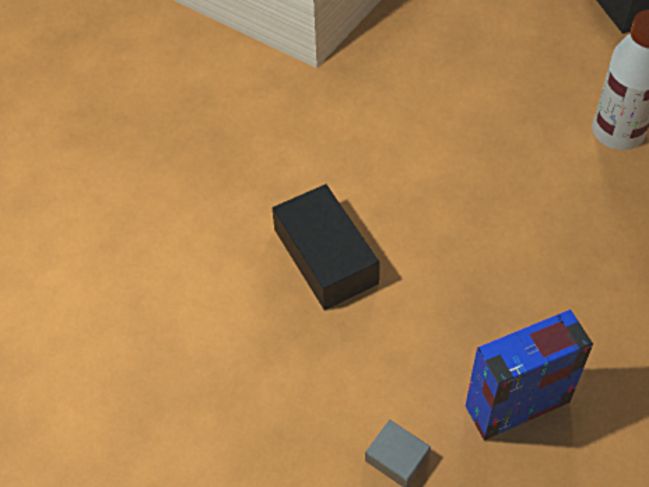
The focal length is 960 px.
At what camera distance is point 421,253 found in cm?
75.7

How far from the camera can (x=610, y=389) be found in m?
0.686

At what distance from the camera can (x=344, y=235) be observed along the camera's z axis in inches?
28.73

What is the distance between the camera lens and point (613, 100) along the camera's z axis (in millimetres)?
772

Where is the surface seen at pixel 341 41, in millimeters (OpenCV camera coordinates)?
(16, -191, 894)

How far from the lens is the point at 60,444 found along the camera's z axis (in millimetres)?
679

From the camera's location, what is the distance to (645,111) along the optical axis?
2.530ft

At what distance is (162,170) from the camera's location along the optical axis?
0.812 meters

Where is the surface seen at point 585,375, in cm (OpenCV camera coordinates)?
(19.0, 9.6, 69.3)

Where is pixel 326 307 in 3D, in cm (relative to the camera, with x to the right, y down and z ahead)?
(0.2, 4.8, 72.8)

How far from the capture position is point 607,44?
0.884 metres

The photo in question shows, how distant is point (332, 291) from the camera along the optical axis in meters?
0.714
